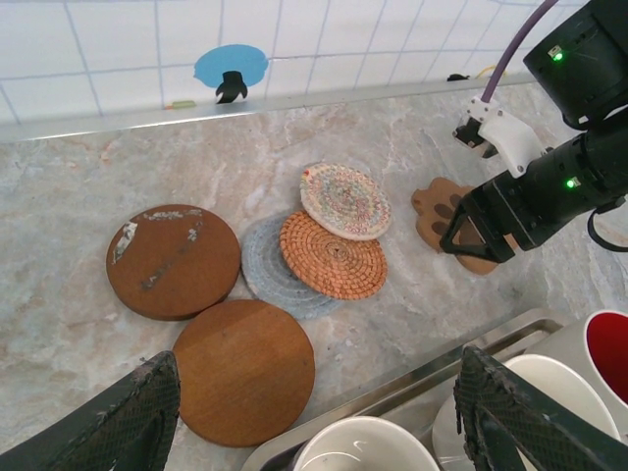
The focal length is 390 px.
the paw coaster at [432, 204] ahead of fingertips along the gripper's axis (centimetres) = 33
distance from fingertips to the round wooden coaster at [242, 368] (centimetres) = 21
the paw coaster at [432, 204] lateral offset from jaws (centimetres) = right: 13
